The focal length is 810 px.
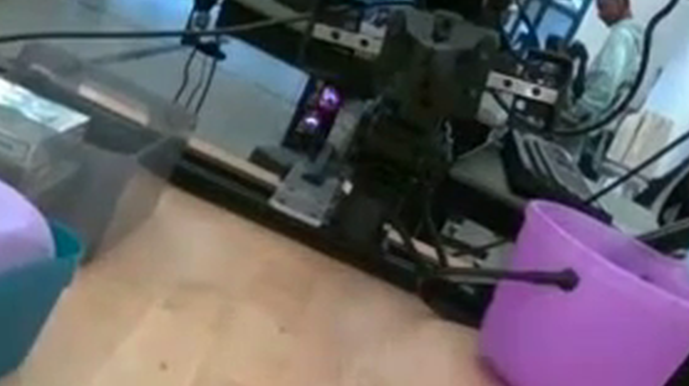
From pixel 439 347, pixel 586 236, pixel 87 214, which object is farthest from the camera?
pixel 586 236

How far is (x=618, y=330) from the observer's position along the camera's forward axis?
56.1 centimetres

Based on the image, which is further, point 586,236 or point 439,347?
point 586,236

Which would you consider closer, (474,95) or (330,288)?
(474,95)

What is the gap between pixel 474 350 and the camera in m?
0.674

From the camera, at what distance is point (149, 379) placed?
43.4 cm

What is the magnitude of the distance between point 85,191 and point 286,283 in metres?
0.188

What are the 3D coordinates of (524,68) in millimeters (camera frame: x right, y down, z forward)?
(127, -86, 567)

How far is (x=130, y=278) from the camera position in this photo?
53.8cm

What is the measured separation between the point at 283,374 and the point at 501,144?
807 millimetres

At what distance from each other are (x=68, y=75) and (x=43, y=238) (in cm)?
34.1

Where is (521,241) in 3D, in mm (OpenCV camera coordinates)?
(140, 39, 624)

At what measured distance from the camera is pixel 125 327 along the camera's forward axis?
473 mm

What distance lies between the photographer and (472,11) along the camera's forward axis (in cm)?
57.6

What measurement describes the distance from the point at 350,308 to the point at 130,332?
0.704ft

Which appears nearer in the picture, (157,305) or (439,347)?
(157,305)

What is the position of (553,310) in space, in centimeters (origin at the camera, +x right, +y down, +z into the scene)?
(15.6, 8.8, 58.1)

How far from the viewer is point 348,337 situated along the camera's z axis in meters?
0.591

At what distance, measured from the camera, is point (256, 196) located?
75.8cm

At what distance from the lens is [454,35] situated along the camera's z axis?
544 mm

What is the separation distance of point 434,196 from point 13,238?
2.604ft

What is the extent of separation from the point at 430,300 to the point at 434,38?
0.279 meters

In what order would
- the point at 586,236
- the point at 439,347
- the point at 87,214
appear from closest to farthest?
the point at 87,214 → the point at 439,347 → the point at 586,236
